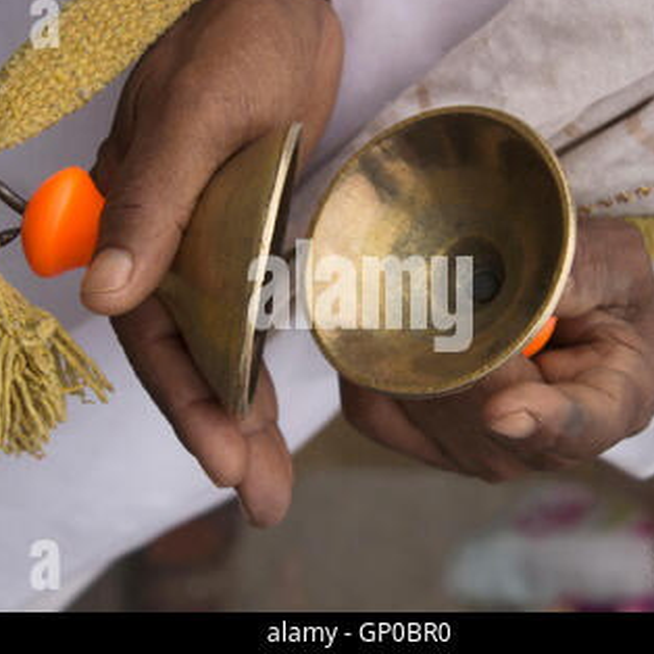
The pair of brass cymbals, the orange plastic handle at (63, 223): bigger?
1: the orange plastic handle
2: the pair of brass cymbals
2: the pair of brass cymbals

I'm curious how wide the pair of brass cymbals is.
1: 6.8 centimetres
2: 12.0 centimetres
1: 6.8 centimetres

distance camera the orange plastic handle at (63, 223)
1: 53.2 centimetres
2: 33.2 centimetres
2: 33.2 centimetres

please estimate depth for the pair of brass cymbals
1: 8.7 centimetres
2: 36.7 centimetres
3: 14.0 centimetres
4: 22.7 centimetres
2: 36.7 centimetres

